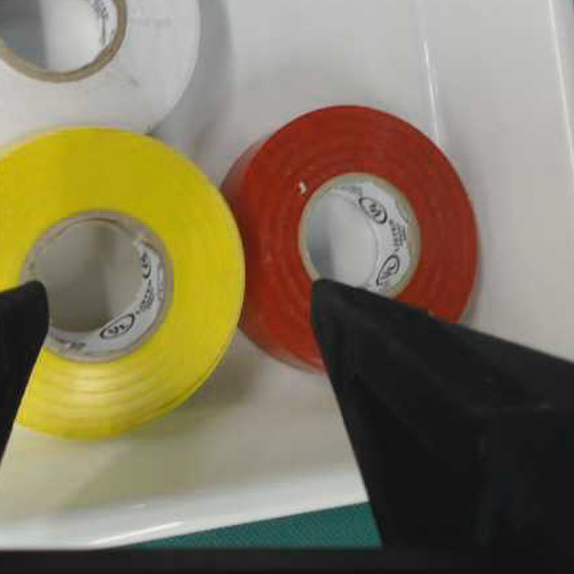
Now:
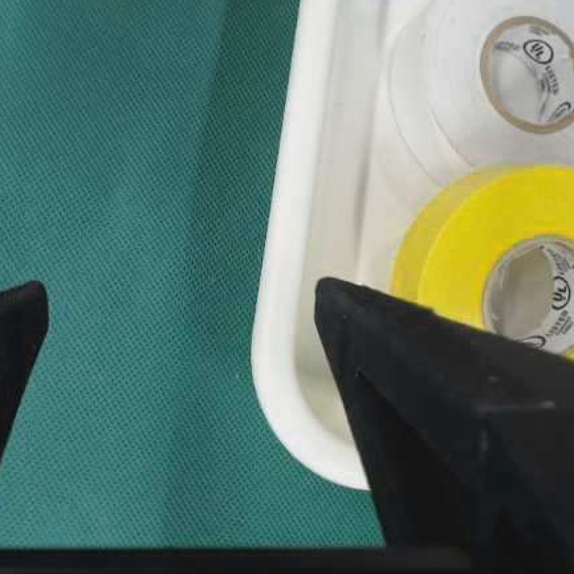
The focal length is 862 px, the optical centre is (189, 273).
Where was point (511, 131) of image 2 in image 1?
[33, 88]
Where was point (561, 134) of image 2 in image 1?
[102, 74]
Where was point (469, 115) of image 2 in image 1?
out of view
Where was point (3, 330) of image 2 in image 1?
on the gripper
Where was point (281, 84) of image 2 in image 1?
out of view
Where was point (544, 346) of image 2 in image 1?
[128, 332]
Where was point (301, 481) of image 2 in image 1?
out of view
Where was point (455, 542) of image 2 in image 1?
on the gripper
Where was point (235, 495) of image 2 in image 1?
out of view
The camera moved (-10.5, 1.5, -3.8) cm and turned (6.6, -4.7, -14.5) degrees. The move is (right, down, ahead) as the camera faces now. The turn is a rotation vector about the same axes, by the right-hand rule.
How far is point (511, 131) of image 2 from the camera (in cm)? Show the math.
Same point in image 1: (33, 88)
Lens distortion: small
Without the rotation = (33, 88) rotated by (-6.6, 4.7, 14.5) degrees = (144, 167)
Disparity in x = 144 − 511 = -367 px
Pixels from centre = 144 − 189 = -45 px
Depth = (focal length × move right − pixels from centre × move ahead) ÷ disparity = (862 × (-10.5) − (-45) × (-3.8)) ÷ (-367) = (-9051 − 171) ÷ (-367) = -9222 ÷ (-367) = 25.1 cm
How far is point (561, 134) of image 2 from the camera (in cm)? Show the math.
Same point in image 1: (102, 74)
Lens distortion: small
Without the rotation = (102, 74) rotated by (-6.6, 4.7, 14.5) degrees = (212, 170)
Disparity in x = 212 − 561 = -349 px
Pixels from centre = 212 − 189 = 23 px
Depth = (focal length × move right − pixels from centre × move ahead) ÷ disparity = (862 × (-10.5) − 23 × (-3.8)) ÷ (-349) = (-9051 − (-87.4)) ÷ (-349) = -8963.6 ÷ (-349) = 25.7 cm
